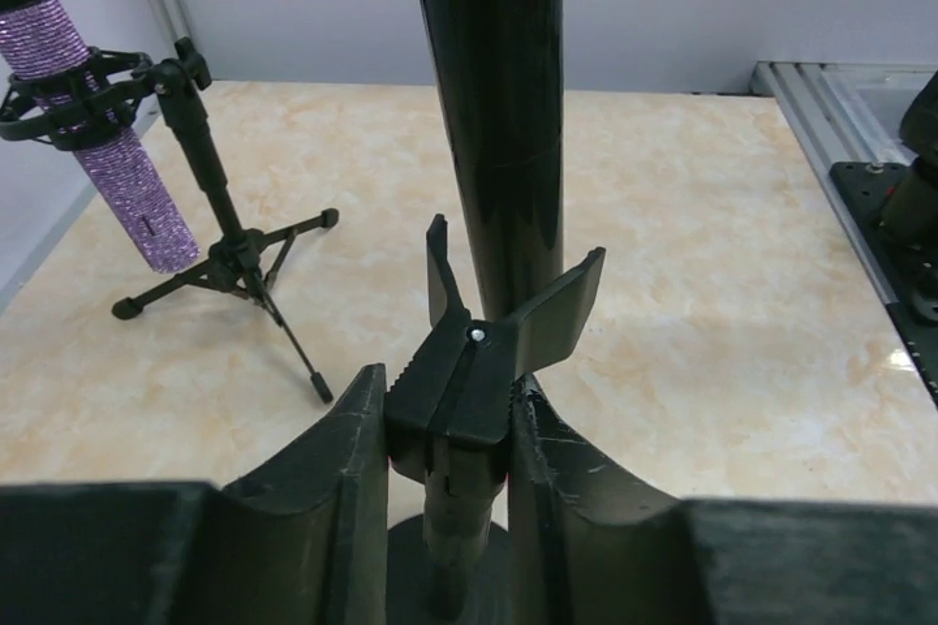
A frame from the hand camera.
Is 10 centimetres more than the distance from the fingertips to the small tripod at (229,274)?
no

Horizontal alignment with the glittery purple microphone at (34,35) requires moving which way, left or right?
left

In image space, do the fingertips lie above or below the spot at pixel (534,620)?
above

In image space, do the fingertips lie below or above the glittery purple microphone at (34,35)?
below

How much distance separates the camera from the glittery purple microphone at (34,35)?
30.1 centimetres

